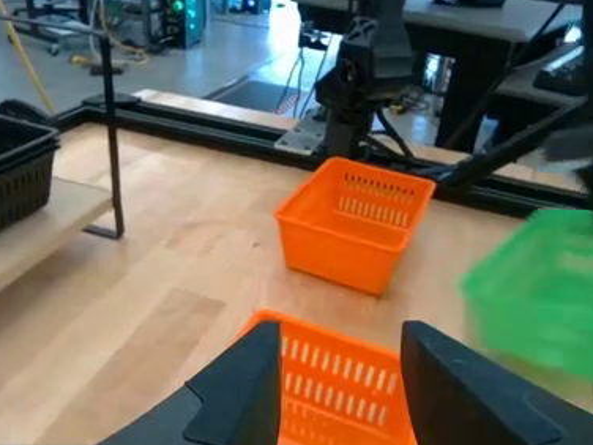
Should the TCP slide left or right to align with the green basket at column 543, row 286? Pretty sure it's right.
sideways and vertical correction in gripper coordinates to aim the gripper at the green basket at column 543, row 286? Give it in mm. Go 213 mm right and 121 mm down.
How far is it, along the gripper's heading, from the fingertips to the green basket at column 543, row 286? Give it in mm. About 318 mm along the axis.
